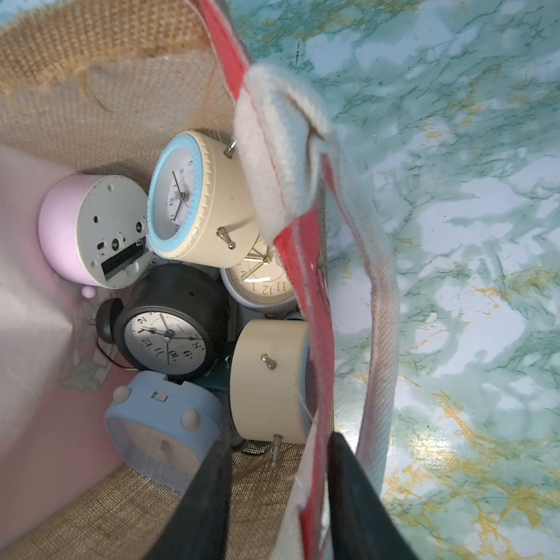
- For a straight-on approach to the canvas bag near x=94, y=87, what lateral and vertical repositioning does the gripper need first (cm)? Answer in a sentence.
- Move 7.6 cm left and 9.6 cm up to align with the canvas bag near x=94, y=87.
- remaining end effector advance to the canvas bag near x=94, y=87 (cm)? Tell me briefly.
- Around 9.5 cm forward.
